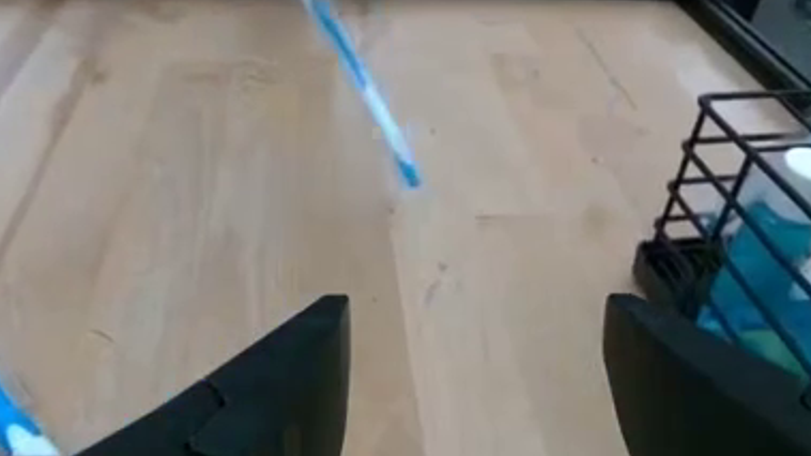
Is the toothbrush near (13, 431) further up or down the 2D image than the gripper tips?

Down

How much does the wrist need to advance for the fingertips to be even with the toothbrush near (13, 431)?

~4.1in

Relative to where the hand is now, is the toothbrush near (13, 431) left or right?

Left

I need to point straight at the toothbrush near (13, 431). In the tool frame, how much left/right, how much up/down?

Left by 6.0in / down by 4.2in

